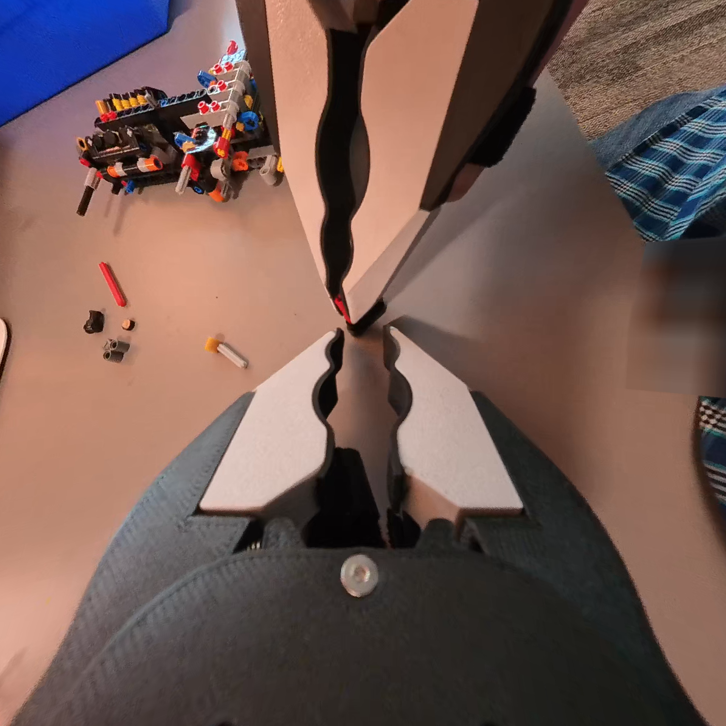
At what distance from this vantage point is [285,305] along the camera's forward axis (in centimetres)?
17.8

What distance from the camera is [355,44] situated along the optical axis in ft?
0.280

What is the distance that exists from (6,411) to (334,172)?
0.306 m

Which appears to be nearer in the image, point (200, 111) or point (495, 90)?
point (495, 90)

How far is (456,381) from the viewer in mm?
98

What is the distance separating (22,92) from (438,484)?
1.776ft

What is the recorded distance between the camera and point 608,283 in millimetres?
130

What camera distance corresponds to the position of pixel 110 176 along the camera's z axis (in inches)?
9.20

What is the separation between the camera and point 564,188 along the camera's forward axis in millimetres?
145

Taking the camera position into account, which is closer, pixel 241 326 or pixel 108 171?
pixel 241 326

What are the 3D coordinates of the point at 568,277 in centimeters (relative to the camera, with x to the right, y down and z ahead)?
(9.1, -3.8, 13.6)

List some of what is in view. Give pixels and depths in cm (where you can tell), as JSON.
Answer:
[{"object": "counter", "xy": [196, 412], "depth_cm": 17.9}, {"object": "partly assembled lego model", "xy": [177, 141]}]

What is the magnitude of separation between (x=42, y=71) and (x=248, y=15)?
0.398 m

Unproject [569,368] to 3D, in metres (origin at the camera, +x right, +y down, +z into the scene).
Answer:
(0.087, 0.002, 0.128)

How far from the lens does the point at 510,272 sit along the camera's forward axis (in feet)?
0.472

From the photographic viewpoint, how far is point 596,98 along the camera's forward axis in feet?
3.017

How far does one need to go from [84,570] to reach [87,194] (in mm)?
262
